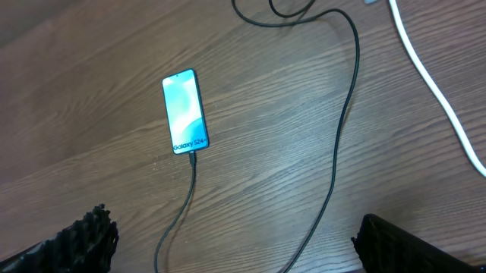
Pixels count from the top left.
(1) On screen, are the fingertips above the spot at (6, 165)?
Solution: no
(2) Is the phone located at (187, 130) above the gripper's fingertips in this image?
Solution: yes
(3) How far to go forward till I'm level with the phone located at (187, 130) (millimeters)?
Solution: approx. 359 mm
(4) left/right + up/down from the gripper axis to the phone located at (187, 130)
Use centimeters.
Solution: 10 cm to the left; 11 cm down
